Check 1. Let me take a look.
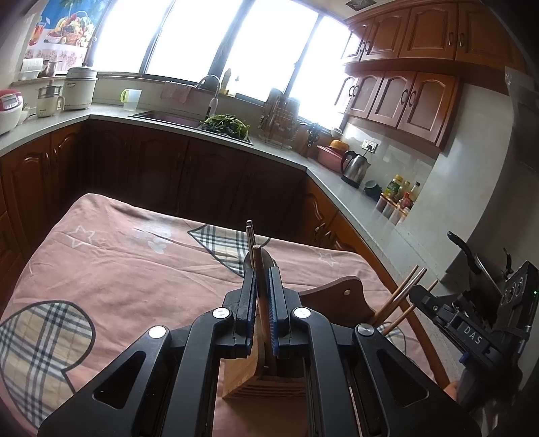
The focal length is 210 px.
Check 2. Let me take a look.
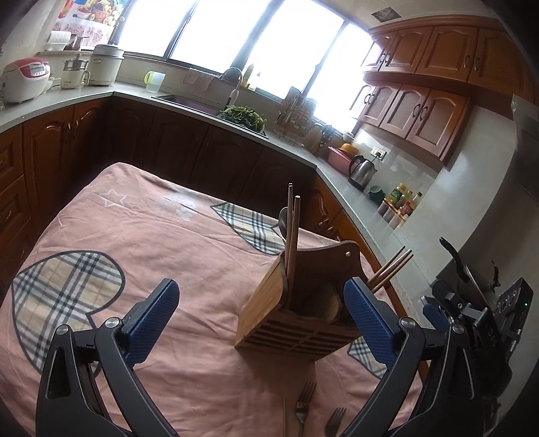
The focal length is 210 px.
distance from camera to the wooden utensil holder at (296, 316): 197 millimeters
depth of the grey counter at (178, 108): 1003 millimeters
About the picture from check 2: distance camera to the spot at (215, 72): 1448 millimeters
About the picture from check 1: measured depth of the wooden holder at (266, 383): 130 millimeters
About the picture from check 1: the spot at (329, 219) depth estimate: 907 millimeters
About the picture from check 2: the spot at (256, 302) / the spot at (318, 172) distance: 1121 millimeters
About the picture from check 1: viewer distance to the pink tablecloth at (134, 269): 285 millimeters
